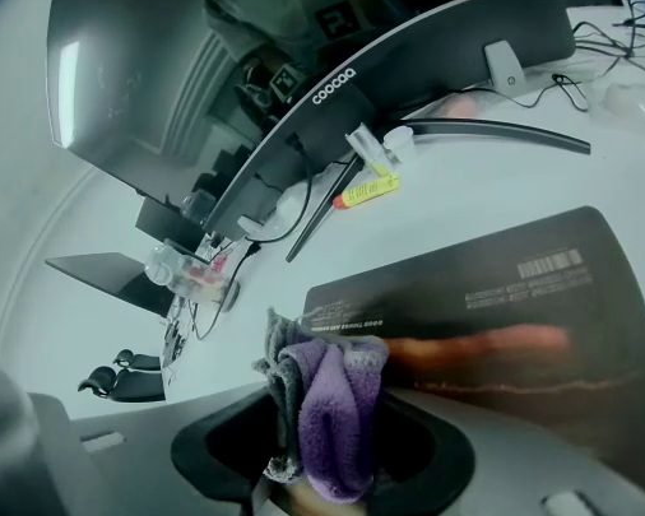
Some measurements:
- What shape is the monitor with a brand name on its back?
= It is a wide panel that curves along its length.
- Need the farther of point (426, 322) and the cloth at (330, 414) from the camera.
= point (426, 322)
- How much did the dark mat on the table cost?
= I can't tell its price from the photo.
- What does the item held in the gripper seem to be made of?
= It seems to be made of soft, fuzzy fabric.
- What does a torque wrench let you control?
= How tightly a bolt is turned
